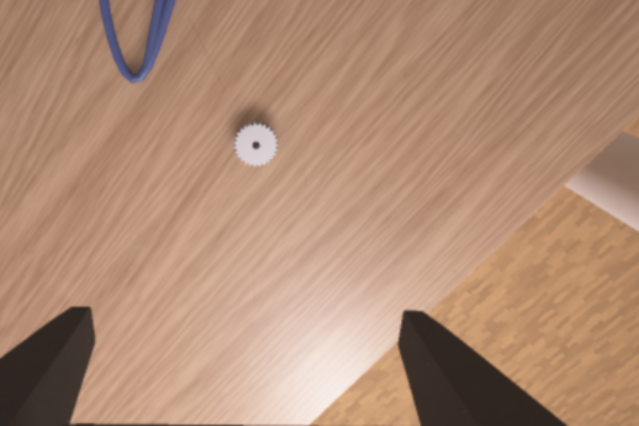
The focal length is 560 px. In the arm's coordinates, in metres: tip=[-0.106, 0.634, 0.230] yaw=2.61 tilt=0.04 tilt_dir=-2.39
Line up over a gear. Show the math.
Gear: at (258, 150)
Where the gripper would land: (245, 107)
Gap right in the picture ~ 0.010 m
Gap up in the picture ~ -0.029 m
Picture right, in the arm's axes = (cos(yaw), sin(yaw)) = (cos(2.61), sin(2.61)) = (-0.862, 0.507)
Picture up, in the arm's axes = (-sin(yaw), cos(yaw)) = (-0.507, -0.862)
Move = gap right * picture right + gap up * picture up = 0.010 * (-0.862, 0.507) + (-0.029) * (-0.507, -0.862) = (0.006, 0.030) m
New position = tip + move = (-0.106, 0.634) + (0.006, 0.030) = (-0.100, 0.664) m
Length of the move = sqrt(0.006**2 + 0.030**2) = 0.031 m
Lined up to begin with (within 0.02 m)? 0.031 >= 0.02, so no
